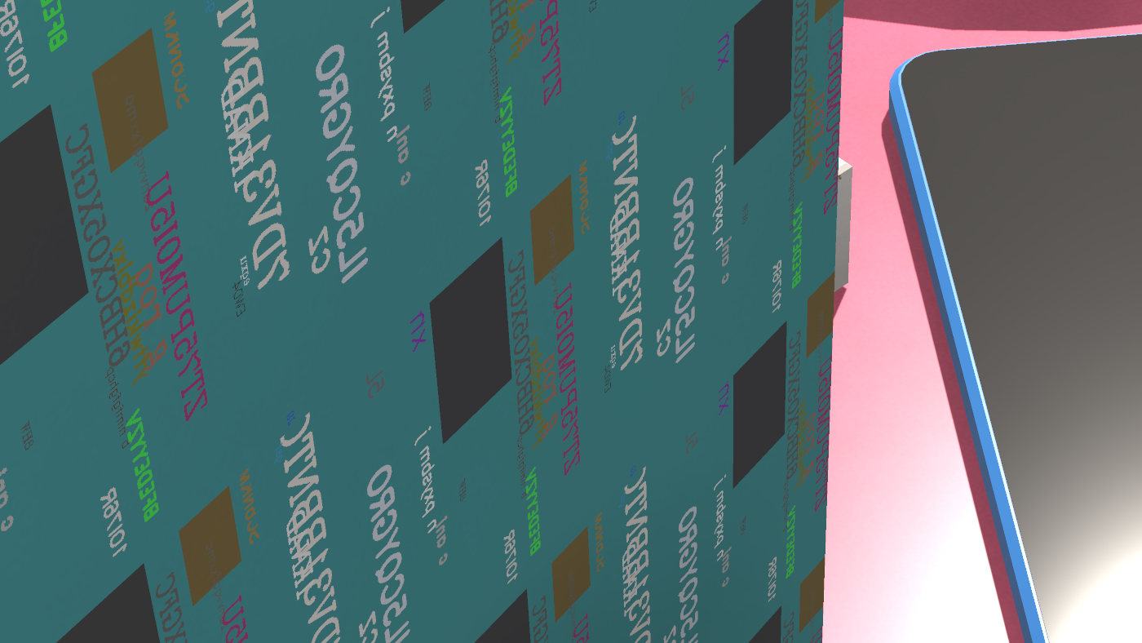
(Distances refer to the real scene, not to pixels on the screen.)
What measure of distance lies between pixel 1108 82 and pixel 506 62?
0.27 meters

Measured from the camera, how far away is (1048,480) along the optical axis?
1.484 feet

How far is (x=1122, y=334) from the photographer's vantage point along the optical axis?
0.47m

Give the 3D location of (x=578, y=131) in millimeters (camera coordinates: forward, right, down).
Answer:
(294, 1, -19)

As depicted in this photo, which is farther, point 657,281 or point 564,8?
point 657,281

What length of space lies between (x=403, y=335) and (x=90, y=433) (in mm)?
44

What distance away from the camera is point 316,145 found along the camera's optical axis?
25.6cm

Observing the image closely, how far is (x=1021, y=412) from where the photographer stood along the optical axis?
18.24 inches

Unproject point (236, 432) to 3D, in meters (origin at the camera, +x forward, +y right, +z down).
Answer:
(0.263, -0.030, 0.010)

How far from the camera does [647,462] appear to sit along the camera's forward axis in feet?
1.11

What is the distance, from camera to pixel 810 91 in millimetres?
335

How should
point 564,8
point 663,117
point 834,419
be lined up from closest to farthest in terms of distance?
point 564,8 < point 663,117 < point 834,419

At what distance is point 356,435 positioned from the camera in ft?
0.92

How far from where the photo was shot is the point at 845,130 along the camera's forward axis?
52.8 centimetres

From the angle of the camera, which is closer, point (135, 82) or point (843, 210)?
point (135, 82)

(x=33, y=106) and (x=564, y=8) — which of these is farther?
(x=564, y=8)

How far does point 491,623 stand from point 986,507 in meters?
0.16

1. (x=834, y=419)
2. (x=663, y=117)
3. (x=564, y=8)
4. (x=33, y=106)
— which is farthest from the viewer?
(x=834, y=419)

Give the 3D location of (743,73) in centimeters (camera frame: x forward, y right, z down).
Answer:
(31.9, 1.9, -2.7)

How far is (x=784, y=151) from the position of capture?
1.100 feet

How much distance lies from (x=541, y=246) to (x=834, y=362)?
19.4 centimetres

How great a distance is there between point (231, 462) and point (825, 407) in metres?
0.13

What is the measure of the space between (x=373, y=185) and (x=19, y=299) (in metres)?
0.04
